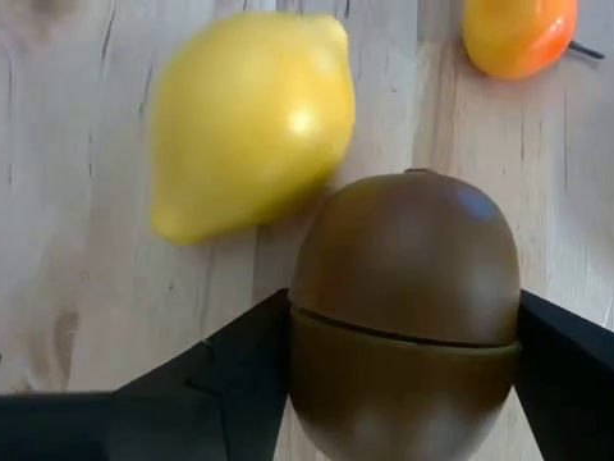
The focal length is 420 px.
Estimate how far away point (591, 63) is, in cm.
14.1
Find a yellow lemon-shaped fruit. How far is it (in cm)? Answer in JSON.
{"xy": [251, 122], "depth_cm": 8.2}
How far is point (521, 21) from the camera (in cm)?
11.2
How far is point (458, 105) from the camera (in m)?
0.132
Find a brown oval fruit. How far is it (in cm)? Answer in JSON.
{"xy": [403, 307], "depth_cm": 7.5}
